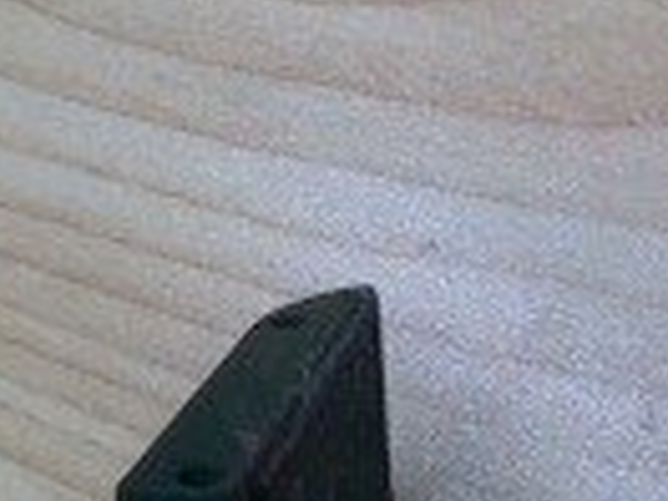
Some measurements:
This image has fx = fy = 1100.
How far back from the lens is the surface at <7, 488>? 12.3 centimetres
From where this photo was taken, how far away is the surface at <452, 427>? 11.6 centimetres
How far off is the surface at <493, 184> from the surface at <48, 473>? 5.7 centimetres
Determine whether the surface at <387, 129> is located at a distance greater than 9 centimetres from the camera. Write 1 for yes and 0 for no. 1
